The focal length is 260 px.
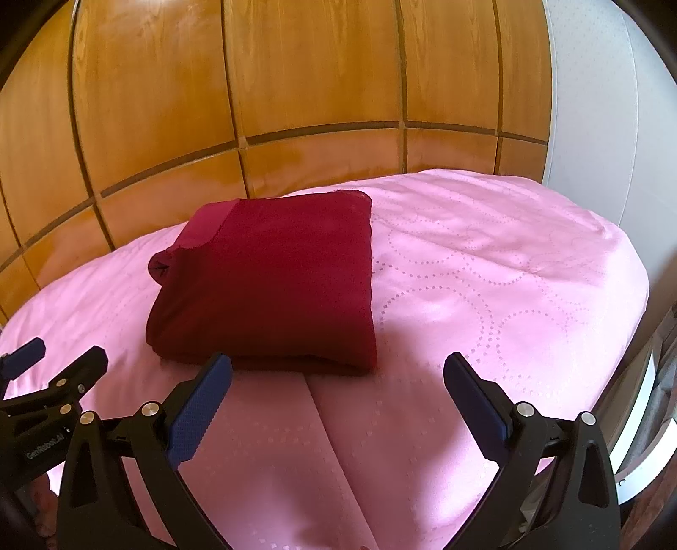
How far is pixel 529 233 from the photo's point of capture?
35.9 cm

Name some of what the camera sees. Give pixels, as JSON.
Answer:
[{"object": "white wall", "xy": [593, 106]}]

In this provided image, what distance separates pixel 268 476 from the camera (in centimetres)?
13.0

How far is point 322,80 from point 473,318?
0.53 meters

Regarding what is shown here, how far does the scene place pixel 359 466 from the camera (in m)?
0.13

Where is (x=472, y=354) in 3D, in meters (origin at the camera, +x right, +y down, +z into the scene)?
(0.110, 0.057, 0.189)

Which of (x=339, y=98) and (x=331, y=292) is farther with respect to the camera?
(x=339, y=98)

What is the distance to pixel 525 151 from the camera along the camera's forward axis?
65.3 centimetres

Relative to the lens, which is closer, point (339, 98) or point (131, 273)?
point (131, 273)

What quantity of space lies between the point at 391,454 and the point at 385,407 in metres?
0.04

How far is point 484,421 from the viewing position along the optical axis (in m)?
0.07

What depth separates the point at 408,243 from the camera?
1.059ft

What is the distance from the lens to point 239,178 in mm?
508

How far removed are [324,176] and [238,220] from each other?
1.080ft

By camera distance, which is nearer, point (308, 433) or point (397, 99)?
point (308, 433)

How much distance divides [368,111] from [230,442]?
0.63 metres

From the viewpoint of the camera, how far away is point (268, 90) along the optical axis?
0.41 meters

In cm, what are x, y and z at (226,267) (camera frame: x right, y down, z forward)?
(-10.7, -1.6, 23.6)
